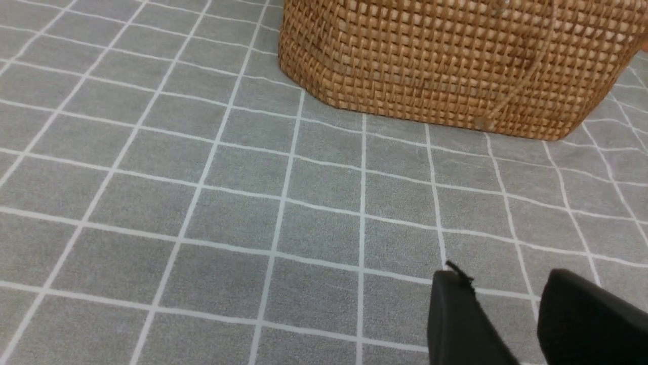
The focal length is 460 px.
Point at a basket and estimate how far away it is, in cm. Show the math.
Pixel: (455, 66)
Opposite edges: (281, 70), (623, 70)
Apparent size = 623 - 281 = 342 px
Physical size ≈ 24.3 cm
Distance = focal length × physical size / apparent size = 460 × 24.3 / 342 = 32.7 cm
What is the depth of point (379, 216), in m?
0.27
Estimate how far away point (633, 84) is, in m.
0.46
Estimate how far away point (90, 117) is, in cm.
27.9
